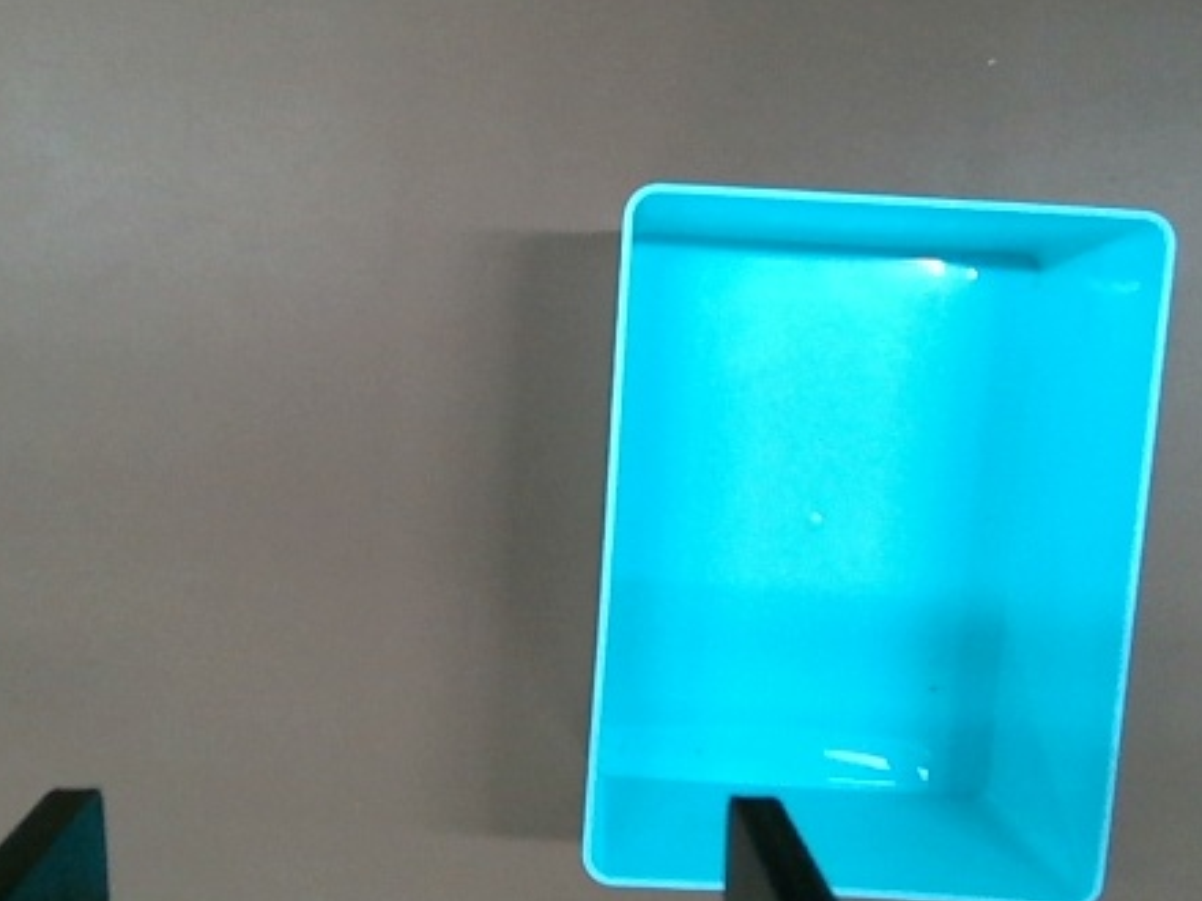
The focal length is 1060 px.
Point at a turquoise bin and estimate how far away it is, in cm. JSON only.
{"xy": [888, 401], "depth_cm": 56.5}
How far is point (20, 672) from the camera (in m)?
0.593
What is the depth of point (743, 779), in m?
0.585
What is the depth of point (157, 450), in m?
0.579
